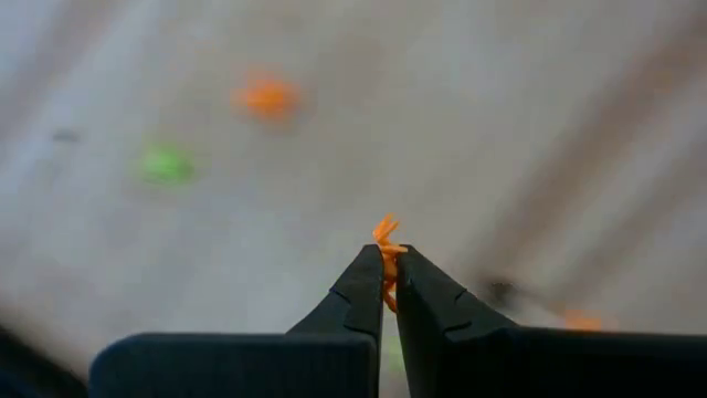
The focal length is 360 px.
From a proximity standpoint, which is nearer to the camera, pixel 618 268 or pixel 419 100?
pixel 419 100

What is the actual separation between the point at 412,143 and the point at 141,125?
0.147 m

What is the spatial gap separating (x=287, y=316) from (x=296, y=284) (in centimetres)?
2.2

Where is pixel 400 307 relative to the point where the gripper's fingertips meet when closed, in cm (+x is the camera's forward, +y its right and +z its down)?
(-2.2, 0.1, 0.7)

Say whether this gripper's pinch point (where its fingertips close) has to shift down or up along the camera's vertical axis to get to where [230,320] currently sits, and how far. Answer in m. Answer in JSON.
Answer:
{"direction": "down", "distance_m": 0.053}

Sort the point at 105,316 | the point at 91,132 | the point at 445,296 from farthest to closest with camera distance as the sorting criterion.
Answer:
the point at 105,316
the point at 91,132
the point at 445,296

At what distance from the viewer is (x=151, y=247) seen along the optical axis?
20.4 centimetres

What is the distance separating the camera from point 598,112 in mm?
205

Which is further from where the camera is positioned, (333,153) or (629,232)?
(629,232)

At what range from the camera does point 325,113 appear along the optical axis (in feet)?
0.641

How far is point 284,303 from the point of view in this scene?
21.6cm

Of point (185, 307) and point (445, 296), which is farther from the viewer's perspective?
point (185, 307)

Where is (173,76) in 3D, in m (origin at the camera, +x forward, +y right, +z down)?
(0.187, -0.095, -0.065)

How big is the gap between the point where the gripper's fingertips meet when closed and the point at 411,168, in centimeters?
10.4

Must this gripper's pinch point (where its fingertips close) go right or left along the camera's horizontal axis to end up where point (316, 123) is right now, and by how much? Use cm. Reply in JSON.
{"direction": "left", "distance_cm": 3.2}

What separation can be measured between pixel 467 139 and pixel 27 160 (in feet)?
0.790

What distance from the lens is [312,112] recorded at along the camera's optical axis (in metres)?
0.195

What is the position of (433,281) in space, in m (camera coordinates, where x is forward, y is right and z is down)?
(0.079, 0.017, 0.018)

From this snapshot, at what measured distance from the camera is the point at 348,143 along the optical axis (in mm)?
199

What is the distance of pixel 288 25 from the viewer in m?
0.185

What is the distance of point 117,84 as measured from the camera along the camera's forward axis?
0.608 feet

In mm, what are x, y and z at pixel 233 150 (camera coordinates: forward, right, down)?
(196, -67, -28)

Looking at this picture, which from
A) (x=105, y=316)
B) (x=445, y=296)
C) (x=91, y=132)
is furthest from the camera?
(x=105, y=316)

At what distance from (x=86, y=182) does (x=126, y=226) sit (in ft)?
0.101

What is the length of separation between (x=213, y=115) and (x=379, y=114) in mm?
90

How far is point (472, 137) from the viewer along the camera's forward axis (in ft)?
0.667

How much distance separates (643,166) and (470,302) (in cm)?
21.2
